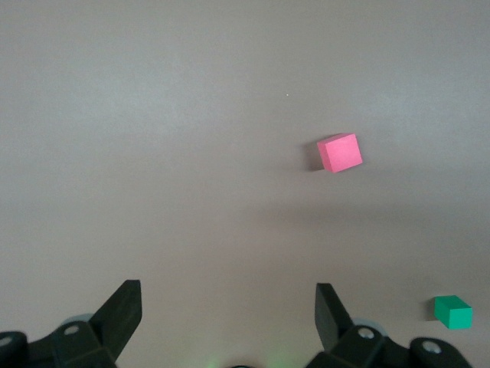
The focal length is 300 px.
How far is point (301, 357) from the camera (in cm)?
70.9
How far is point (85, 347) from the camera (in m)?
0.095
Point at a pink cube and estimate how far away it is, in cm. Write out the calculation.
Location: (339, 149)
Endpoints: (322, 158), (358, 147)
Size in the image = √((358 − 322)² + (158 − 147)²) = 38 px
Real size ≈ 7.0 cm
Distance = focal length × real size ÷ size in the image = 300 × 7.0 ÷ 38 = 55.3 cm
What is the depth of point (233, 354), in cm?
70.4
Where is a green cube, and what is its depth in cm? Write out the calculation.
Location: (453, 312)
Endpoints: (453, 295), (453, 329)
Size in the image = 329 − 295 = 34 px
Real size ≈ 7.4 cm
Distance = focal length × real size ÷ size in the image = 300 × 7.4 ÷ 34 = 65.3 cm
